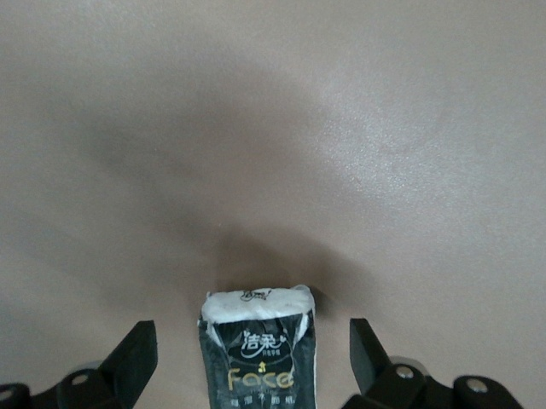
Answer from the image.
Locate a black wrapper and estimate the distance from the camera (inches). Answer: [258, 351], 5.5 inches
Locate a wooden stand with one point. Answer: not in the image
